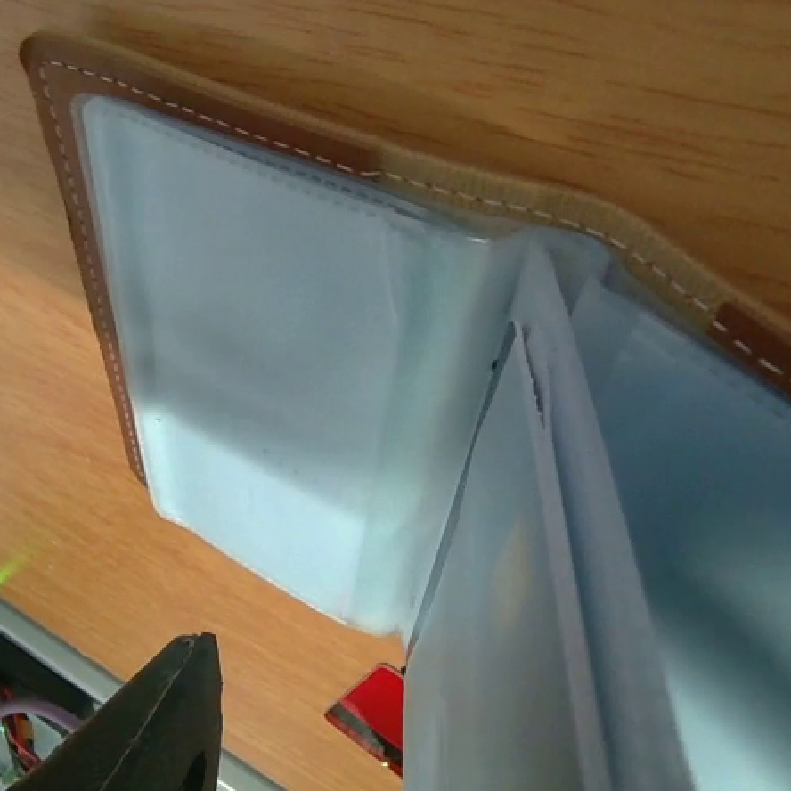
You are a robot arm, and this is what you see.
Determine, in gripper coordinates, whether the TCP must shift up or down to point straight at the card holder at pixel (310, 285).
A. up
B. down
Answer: A.
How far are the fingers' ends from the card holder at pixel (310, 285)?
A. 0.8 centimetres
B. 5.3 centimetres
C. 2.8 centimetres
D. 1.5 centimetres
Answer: B.
